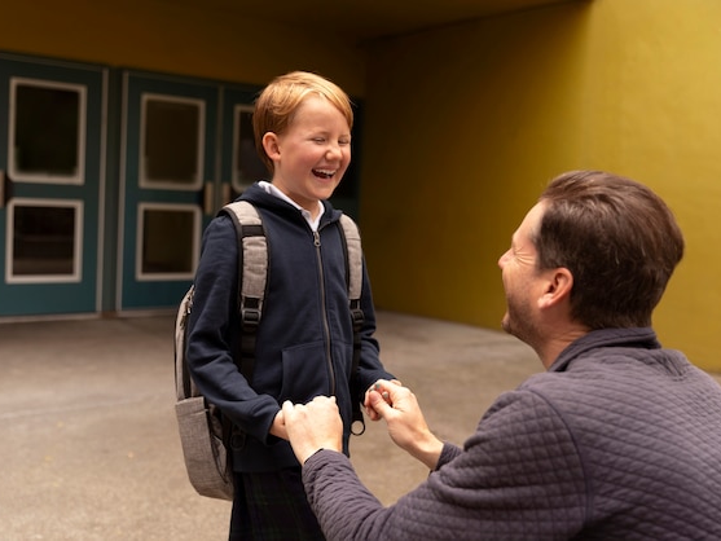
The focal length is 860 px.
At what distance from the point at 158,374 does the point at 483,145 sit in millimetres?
3871

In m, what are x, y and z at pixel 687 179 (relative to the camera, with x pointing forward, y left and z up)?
(6.40, -2.43, 0.68)

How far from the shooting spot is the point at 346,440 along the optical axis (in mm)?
2049

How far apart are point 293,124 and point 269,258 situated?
1.02 feet

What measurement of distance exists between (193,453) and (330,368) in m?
0.37

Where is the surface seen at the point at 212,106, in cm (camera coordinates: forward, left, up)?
(806, 139, 155)

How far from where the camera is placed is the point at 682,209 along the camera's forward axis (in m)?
6.45

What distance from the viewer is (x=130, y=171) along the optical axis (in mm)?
7636

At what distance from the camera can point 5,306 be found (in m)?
7.15

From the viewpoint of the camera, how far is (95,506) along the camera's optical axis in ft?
10.9

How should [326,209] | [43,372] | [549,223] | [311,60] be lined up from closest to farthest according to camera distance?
1. [549,223]
2. [326,209]
3. [43,372]
4. [311,60]

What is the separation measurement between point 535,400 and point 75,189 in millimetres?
6872

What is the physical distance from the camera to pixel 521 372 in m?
6.13

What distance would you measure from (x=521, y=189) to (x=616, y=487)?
659cm

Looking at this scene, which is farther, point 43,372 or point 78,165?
point 78,165

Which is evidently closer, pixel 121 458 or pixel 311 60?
pixel 121 458

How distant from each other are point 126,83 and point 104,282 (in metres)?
1.78

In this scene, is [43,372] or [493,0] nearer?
[43,372]

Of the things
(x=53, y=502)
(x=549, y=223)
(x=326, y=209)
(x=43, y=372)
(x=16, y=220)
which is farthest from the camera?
(x=16, y=220)

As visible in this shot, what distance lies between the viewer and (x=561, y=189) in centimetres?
131

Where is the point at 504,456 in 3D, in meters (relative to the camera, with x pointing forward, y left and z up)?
(1.13, -0.19, -0.24)

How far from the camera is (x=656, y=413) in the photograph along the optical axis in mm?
1148

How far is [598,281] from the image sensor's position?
4.07 feet
